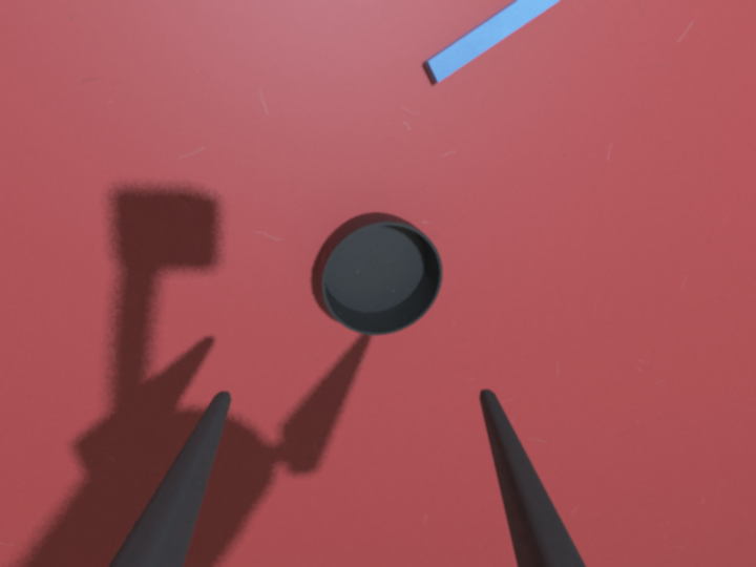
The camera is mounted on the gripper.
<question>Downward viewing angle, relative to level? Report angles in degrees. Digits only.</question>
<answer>62</answer>
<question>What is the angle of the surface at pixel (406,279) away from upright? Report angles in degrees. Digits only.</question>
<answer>90</answer>
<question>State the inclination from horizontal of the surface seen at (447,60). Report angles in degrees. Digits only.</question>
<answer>0</answer>
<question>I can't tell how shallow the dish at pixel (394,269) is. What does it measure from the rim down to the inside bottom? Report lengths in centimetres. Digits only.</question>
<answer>1.8</answer>
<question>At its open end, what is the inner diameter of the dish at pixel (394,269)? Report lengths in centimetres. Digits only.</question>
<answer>5.2</answer>
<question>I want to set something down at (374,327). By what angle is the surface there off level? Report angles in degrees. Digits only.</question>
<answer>87</answer>
